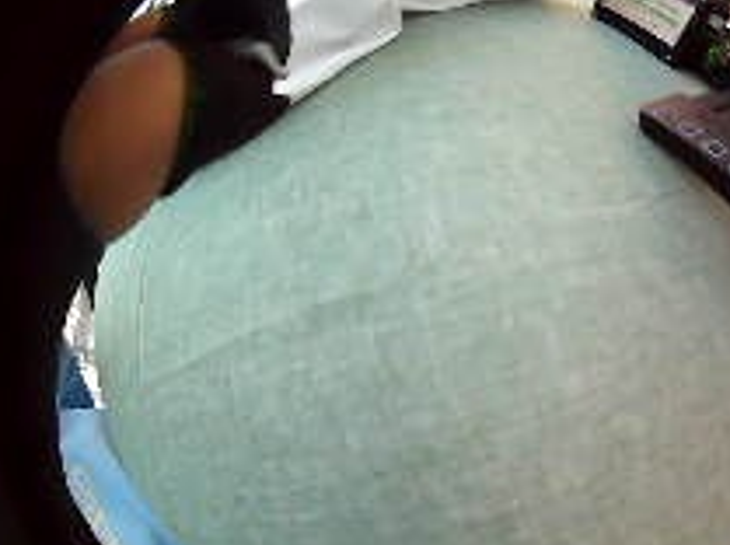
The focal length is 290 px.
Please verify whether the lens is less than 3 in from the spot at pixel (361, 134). No
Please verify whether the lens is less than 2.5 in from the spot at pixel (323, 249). No
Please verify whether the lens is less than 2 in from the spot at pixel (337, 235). No
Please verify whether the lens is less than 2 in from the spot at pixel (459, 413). No
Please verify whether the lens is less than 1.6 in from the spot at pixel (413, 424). No
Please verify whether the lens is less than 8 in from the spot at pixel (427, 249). Yes
